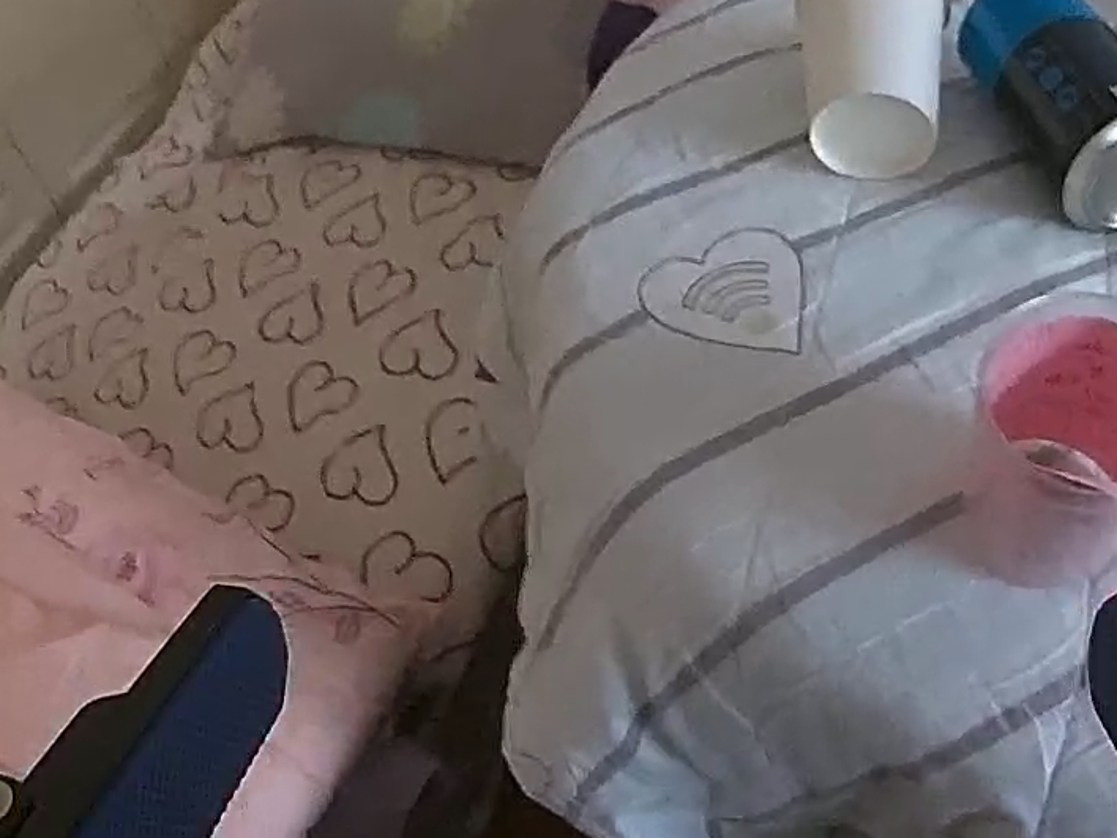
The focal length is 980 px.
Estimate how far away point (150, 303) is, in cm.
108.7
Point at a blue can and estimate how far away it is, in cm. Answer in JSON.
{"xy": [1100, 119], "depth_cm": 33.2}
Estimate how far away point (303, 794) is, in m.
0.541
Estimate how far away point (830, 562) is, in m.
0.291
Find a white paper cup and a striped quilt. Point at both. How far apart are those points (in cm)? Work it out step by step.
White paper cup: at (873, 5), depth: about 38.6 cm
Striped quilt: at (777, 674), depth: about 28.8 cm
Difference in the image plane: about 24.6 cm
Depth difference = 38.6 - 28.8 = 9.8 cm
Total distance = sqrt(difference in the image plane^2 + depth difference^2) = sqrt(24.6^2 + 9.8^2) = 26.5 cm
